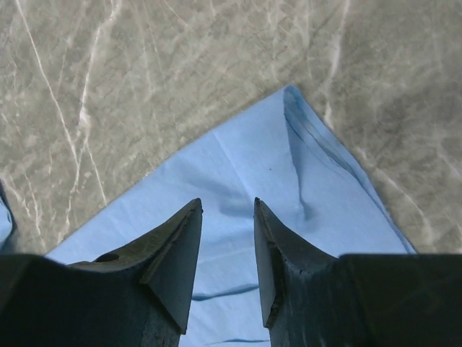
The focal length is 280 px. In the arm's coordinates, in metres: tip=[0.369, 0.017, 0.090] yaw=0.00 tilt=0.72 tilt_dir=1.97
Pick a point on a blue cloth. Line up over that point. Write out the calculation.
Blue cloth: pixel (275, 153)
Going straight down, the gripper lands at: (263, 174)
Gap right in the image: about 0.009 m
Gap up in the image: about 0.017 m
Image right, in the arm's axes = (cos(yaw), sin(yaw)) = (cos(0.00), sin(0.00)) = (1.000, 0.000)
Image up, in the arm's axes = (-sin(yaw), cos(yaw)) = (0.000, 1.000)
Move = gap right * image right + gap up * image up = 0.009 * (1.000, 0.000) + 0.017 * (0.000, 1.000) = (0.009, 0.017) m
New position = tip + move = (0.369, 0.017) + (0.009, 0.017) = (0.378, 0.034) m
Length of the move = sqrt(0.009^2 + 0.017^2) = 0.019 m
Lined up to begin with (within 0.02 m)? 0.019 < 0.02, so yes
